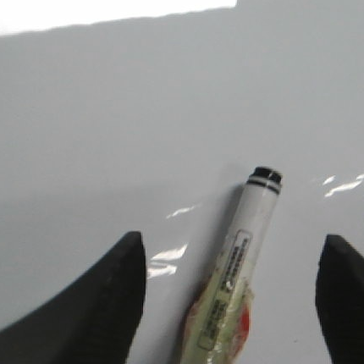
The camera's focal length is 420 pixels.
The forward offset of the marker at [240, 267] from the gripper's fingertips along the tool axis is 4.1 cm.
